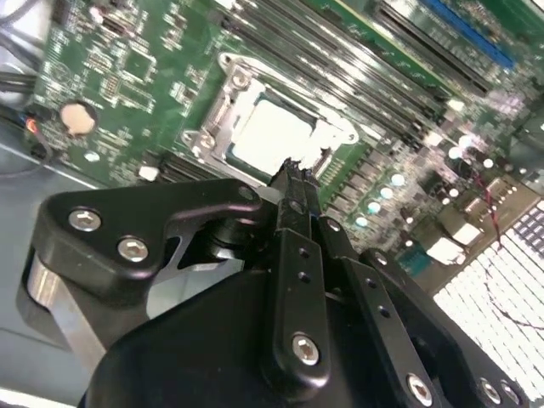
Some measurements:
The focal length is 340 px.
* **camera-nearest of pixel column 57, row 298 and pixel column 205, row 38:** pixel column 57, row 298
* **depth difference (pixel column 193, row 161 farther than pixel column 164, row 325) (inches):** 7
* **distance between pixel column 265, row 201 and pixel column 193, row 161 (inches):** 5
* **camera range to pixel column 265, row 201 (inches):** 5
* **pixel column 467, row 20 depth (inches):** 7
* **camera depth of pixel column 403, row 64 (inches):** 7
